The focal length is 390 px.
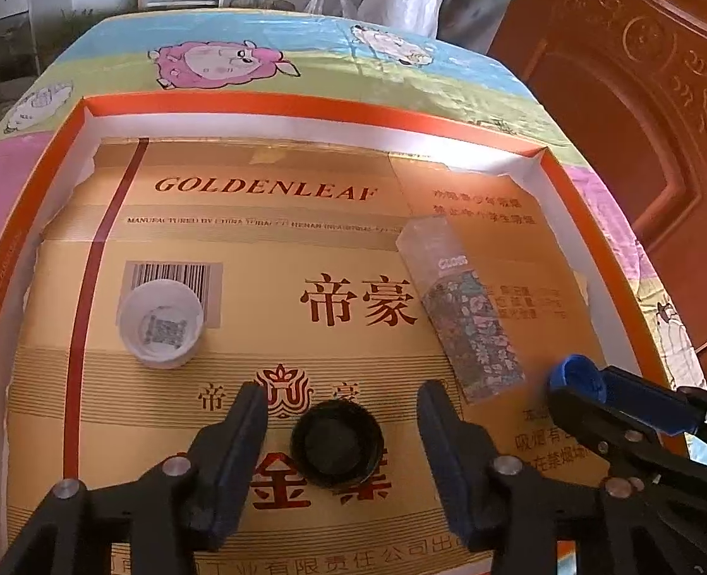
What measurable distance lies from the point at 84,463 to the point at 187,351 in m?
0.057

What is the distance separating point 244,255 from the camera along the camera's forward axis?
0.157 m

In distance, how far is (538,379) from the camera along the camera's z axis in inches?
6.45

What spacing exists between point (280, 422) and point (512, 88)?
1.479 feet

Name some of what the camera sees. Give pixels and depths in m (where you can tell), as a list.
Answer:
- flower-patterned rectangular case (465, 315): 0.146 m
- black bottle cap (336, 450): 0.122 m
- white cap (162, 324): 0.122 m
- wooden door (696, 57)
- orange-rimmed box (246, 107): 0.189 m

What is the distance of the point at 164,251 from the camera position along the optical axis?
0.483 ft

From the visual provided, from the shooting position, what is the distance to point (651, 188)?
46.4cm

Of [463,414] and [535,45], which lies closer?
[463,414]

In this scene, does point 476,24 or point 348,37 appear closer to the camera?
point 348,37

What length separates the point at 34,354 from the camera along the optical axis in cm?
10.8

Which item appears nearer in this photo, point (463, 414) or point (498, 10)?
point (463, 414)

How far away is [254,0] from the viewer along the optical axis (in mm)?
1363

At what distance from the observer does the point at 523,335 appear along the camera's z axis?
0.174m

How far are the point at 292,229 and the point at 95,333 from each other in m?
0.096

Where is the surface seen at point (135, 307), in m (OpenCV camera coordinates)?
(-0.076, 0.007, 0.120)

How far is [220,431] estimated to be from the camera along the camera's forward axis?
0.089 m

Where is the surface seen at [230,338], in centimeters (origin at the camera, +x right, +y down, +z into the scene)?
(-4.5, 1.9, 13.6)

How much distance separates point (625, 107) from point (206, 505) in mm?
733
